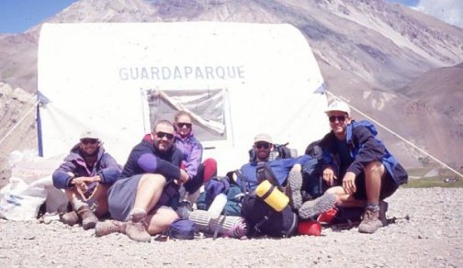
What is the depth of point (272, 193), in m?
5.04
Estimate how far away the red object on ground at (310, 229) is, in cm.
538.3
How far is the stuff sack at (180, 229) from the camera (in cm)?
537.1
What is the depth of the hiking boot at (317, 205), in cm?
525.4
